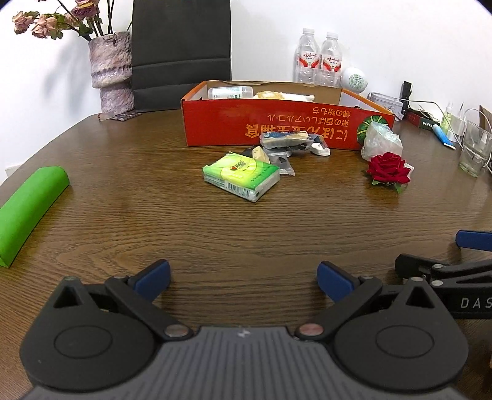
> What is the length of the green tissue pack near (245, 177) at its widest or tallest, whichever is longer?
7.1 cm
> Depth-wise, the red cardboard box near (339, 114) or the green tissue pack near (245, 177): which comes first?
the green tissue pack
